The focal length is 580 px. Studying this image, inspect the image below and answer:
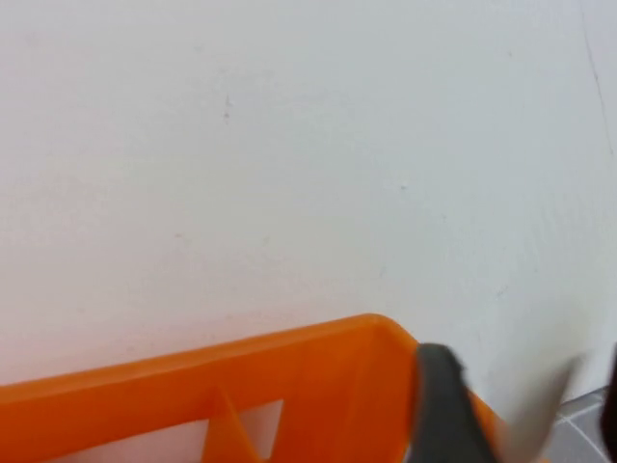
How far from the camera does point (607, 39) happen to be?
257mm

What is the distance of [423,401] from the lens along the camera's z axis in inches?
3.45

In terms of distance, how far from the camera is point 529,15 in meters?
0.230

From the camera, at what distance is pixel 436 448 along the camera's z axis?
0.076 meters

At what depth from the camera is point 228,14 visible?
17.1 centimetres

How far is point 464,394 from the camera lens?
0.290 feet

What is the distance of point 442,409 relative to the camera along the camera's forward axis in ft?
0.280

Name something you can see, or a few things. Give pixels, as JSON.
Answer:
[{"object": "pale blurred strip", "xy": [542, 406]}]
